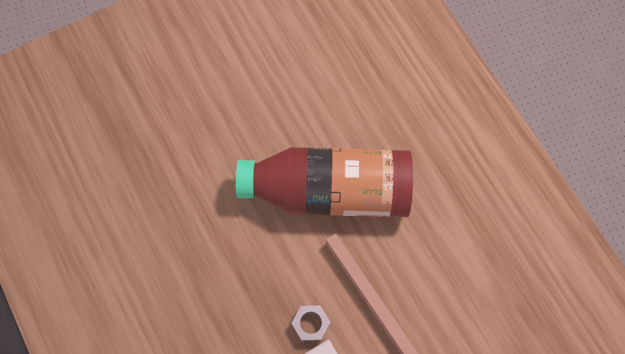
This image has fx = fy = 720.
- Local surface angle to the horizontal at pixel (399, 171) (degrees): 3°
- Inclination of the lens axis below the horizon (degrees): 72°
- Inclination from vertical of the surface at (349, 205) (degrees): 30°
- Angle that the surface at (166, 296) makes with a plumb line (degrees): 90°
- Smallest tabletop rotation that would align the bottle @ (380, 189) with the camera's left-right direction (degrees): 2°
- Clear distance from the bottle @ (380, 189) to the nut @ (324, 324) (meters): 0.070 m
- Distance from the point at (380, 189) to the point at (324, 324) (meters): 0.111 m
